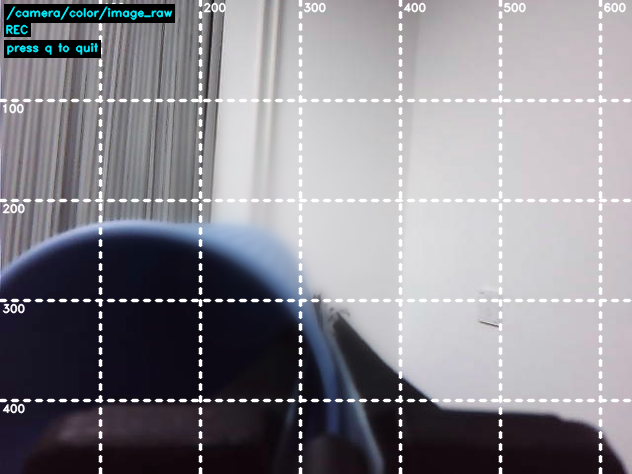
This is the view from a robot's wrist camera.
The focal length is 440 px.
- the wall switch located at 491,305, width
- 0.07 m
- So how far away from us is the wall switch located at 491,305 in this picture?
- 1.27 m
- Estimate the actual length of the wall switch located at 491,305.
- 0.10 m
